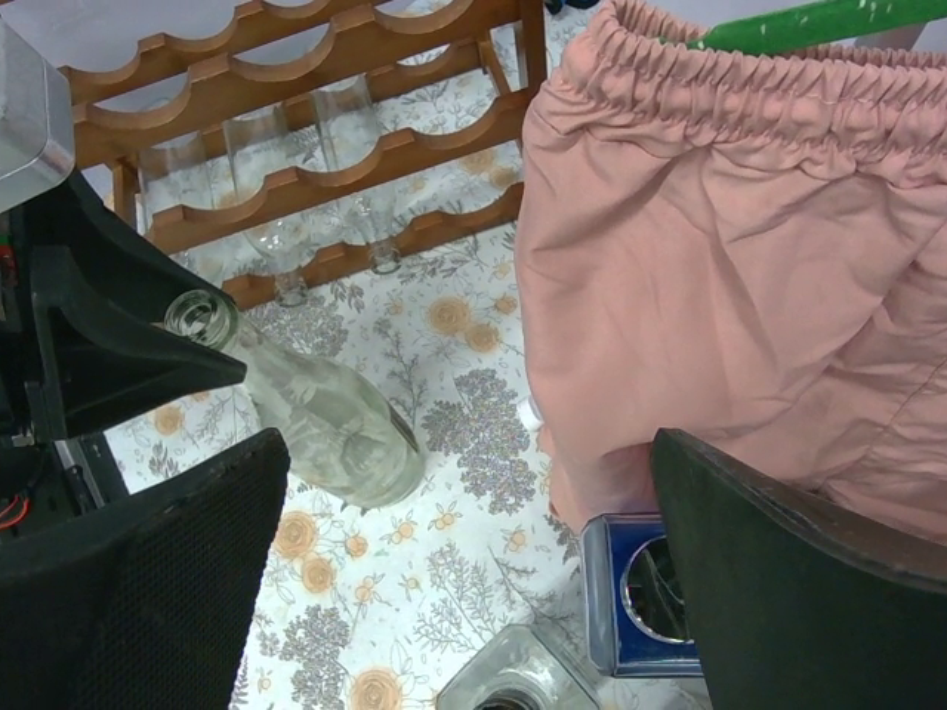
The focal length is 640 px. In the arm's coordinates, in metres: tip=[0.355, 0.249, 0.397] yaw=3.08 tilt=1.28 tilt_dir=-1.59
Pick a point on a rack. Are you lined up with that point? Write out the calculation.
Rack: pixel (370, 37)
Where the gripper would land, going straight down: (549, 575)
Gap right in the picture ≈ -0.086 m
Gap up in the picture ≈ 0.309 m
Picture right, in the arm's axes = (cos(yaw), sin(yaw)) = (cos(3.08), sin(3.08)) = (-0.998, 0.062)
Picture up, in the arm's axes = (-sin(yaw), cos(yaw)) = (-0.062, -0.998)
Move = gap right * picture right + gap up * picture up = -0.086 * (-0.998, 0.062) + 0.309 * (-0.062, -0.998) = (0.067, -0.314) m
Goal = tip + move = (0.355, 0.249) + (0.067, -0.314) = (0.422, -0.065) m
Distance to move = sqrt(0.067^2 + (-0.314)^2) = 0.321 m
Lined up (within 0.02 m)? 0.321 >= 0.02, so no
